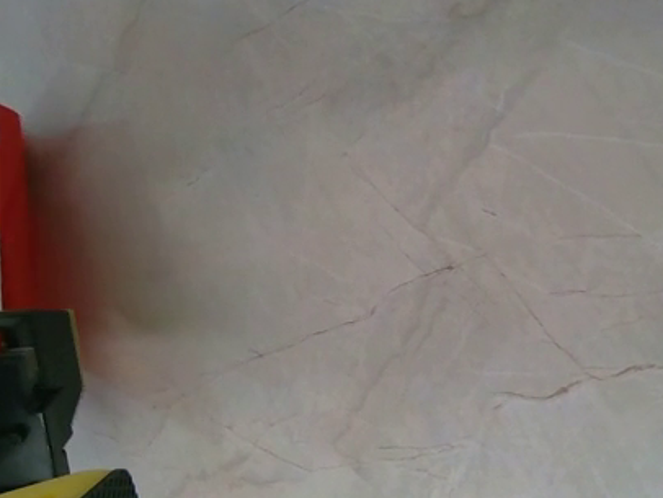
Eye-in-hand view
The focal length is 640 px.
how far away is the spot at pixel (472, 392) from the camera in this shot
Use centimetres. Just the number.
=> 21.4
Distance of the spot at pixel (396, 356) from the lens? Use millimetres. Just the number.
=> 231
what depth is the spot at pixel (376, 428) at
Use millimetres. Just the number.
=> 239
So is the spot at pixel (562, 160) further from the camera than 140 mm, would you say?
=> Yes.
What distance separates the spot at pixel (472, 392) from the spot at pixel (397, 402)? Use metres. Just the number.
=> 0.031
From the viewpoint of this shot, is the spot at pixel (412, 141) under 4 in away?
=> No.
